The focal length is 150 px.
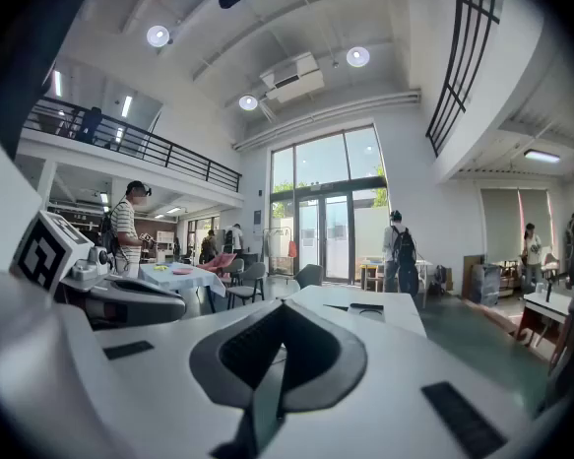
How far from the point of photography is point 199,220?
6.323m

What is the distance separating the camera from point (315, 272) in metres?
1.766

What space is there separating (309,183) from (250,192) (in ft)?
6.798

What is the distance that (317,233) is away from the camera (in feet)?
13.535

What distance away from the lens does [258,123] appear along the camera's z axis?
5.039 m

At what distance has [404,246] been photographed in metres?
1.814

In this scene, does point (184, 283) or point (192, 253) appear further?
point (192, 253)

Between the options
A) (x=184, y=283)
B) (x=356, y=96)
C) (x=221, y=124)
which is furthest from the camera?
(x=221, y=124)

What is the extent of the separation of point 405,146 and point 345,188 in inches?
77.31

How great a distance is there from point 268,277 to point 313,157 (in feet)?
13.142

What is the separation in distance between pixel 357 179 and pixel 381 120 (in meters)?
1.934

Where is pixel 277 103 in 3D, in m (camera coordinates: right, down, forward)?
(-0.344, -4.435, 4.325)

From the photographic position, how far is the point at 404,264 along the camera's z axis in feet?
5.854

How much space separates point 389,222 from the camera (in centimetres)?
327.4

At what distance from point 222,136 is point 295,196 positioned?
11.386 feet

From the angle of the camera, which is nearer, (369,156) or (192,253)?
(369,156)

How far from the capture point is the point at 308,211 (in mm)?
4306

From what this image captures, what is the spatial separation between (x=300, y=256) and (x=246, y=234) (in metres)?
1.976

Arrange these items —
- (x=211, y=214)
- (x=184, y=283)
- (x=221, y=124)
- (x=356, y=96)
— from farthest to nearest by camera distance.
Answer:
(x=211, y=214), (x=221, y=124), (x=356, y=96), (x=184, y=283)

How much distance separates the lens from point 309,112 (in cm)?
404.2

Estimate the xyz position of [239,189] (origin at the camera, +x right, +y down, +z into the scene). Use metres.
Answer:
(-1.761, -1.485, 5.303)

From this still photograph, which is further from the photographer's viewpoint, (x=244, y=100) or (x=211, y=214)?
(x=211, y=214)

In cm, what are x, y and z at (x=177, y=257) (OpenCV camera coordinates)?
(-426.5, 110.8, 501.5)
